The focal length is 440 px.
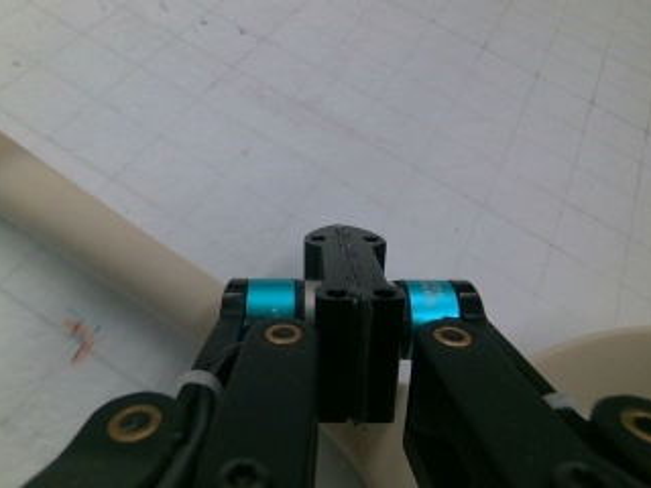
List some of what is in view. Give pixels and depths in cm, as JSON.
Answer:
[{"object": "handle", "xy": [19, 200], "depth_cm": 9.5}]

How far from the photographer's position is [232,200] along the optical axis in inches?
4.92

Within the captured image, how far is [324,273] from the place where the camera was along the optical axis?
0.083 meters

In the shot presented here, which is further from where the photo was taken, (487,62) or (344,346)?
(487,62)

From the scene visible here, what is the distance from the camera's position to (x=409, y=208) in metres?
0.137

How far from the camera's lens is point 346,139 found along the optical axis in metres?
0.145

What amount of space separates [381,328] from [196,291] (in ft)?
0.124

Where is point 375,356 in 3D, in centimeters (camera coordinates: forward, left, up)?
(7.6, -0.8, -1.9)

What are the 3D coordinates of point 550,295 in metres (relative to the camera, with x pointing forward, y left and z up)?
(0.134, -0.066, -0.015)

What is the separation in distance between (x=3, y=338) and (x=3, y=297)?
0.39 inches

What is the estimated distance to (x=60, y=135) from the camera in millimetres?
123

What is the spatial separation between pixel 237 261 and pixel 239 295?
38mm

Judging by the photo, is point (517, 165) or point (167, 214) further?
point (517, 165)

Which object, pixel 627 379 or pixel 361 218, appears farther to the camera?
pixel 361 218

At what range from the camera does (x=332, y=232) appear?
9.7 centimetres

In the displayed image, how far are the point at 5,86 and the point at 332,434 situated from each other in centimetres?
13.6

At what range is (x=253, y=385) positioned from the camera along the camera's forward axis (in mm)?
58

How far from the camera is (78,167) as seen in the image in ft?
0.390
